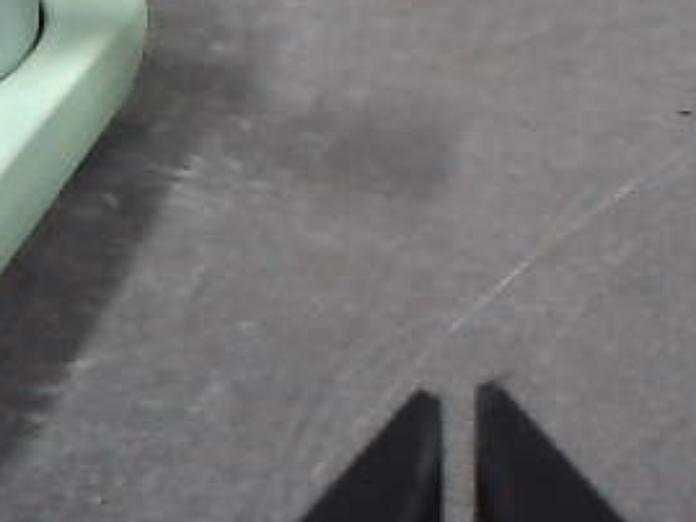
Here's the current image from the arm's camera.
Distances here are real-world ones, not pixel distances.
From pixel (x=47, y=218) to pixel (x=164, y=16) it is 15cm.
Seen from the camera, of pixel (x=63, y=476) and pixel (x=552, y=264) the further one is pixel (x=552, y=264).
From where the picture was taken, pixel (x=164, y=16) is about 49cm away.
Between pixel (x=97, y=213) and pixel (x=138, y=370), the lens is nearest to pixel (x=138, y=370).
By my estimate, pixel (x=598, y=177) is 41cm from the camera.
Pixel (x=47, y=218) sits 37cm from the camera.
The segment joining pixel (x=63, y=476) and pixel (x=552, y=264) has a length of 16cm.
